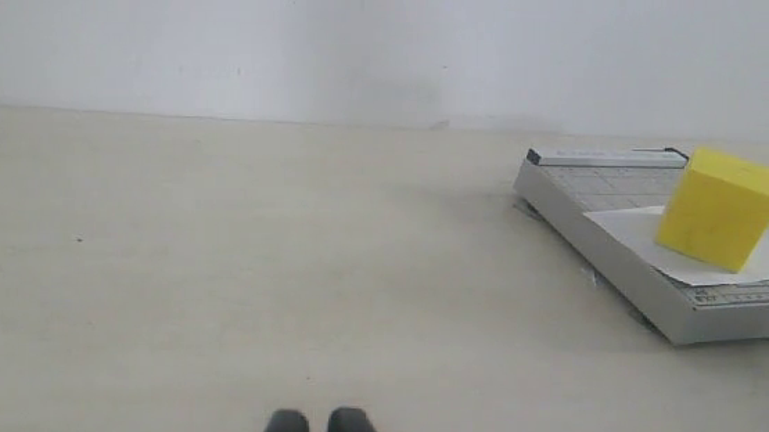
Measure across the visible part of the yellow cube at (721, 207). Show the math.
Real size: about 7.8 cm
Edge pixels: (701, 259), (740, 160)
Size in pixels = sqrt((740 - 701)^2 + (259 - 160)^2) = 106 px
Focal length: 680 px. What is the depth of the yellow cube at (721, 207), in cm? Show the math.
Distance from the camera = focal length * real size / size in pixels = 680 * 7.8 / 106 = 50.0 cm
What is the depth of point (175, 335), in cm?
39.6
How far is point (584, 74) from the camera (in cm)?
74.9
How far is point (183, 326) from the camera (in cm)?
40.4
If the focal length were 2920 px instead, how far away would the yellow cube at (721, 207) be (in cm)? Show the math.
Distance from the camera = focal length * real size / size in pixels = 2920 * 7.8 / 106 = 214.9 cm
